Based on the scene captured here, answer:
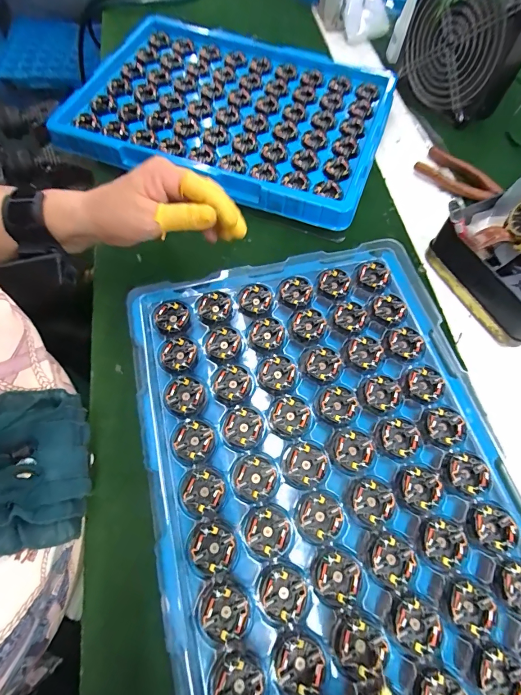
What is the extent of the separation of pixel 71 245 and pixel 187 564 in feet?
0.948

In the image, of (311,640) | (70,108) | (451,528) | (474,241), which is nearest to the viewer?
(311,640)

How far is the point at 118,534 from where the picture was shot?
27.9 centimetres

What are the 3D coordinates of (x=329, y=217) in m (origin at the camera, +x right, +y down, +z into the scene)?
(0.074, -0.139, 0.380)

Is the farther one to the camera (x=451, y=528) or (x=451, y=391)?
(x=451, y=391)

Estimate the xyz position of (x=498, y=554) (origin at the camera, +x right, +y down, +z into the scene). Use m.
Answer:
(0.168, 0.146, 0.251)

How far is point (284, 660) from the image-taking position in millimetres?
220

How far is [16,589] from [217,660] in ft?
0.424

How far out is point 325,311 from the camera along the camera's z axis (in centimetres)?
33.1

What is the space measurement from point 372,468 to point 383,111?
1.446 feet

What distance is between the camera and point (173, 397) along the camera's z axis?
0.293 metres

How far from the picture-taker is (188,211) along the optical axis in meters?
0.292

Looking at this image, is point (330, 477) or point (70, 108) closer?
point (330, 477)

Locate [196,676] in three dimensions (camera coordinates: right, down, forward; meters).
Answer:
(-0.039, 0.203, 0.218)

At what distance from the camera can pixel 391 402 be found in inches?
11.59

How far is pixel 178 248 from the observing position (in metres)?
0.397

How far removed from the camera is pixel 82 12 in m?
1.006

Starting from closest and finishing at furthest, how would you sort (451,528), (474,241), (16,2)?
(451,528)
(474,241)
(16,2)

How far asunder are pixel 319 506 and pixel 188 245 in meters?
0.294

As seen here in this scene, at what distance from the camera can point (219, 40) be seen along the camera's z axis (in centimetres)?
50.1

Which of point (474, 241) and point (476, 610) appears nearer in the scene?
point (476, 610)

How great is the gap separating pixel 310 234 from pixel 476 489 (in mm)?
294

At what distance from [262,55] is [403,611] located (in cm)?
64.2
